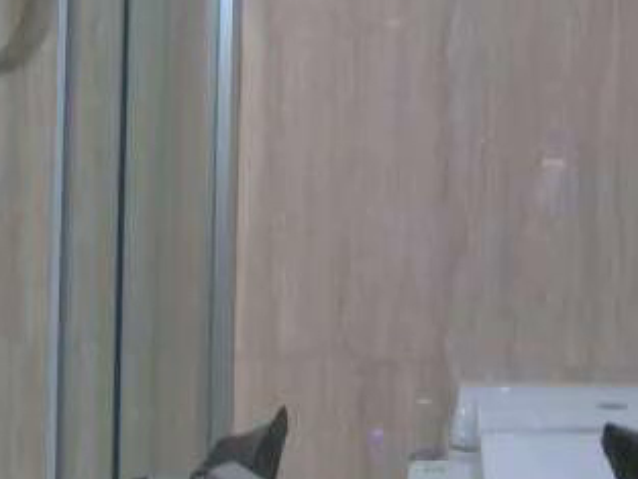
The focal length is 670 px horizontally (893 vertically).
Question: the depth at the lid at [549, 465] in cm? Answer in JSON.
Answer: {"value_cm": 76.5}

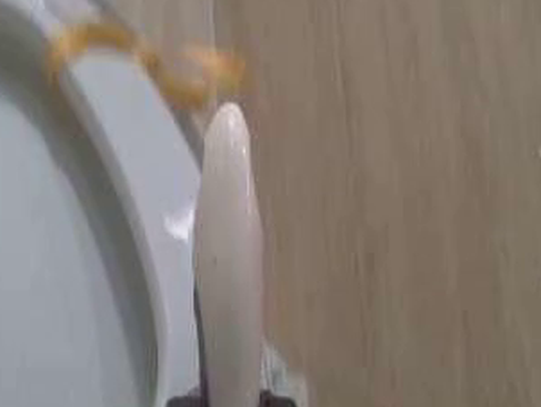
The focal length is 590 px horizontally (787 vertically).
Question: the depth at the surface at [300, 303] in cm? Answer in JSON.
Answer: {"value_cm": 79.7}

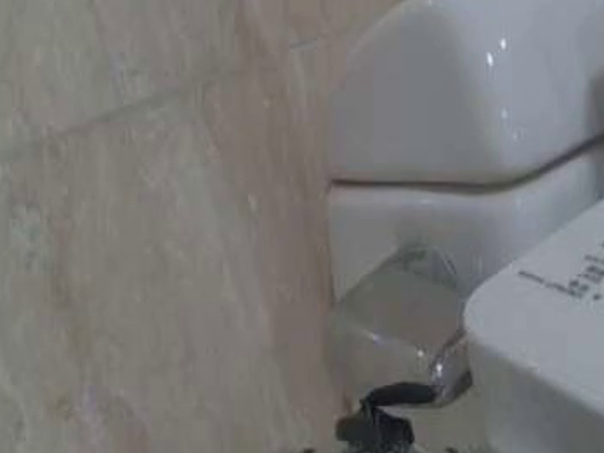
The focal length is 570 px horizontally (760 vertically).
Question: the depth at the surface at [23, 203] in cm? Answer in JSON.
Answer: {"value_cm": 28.7}

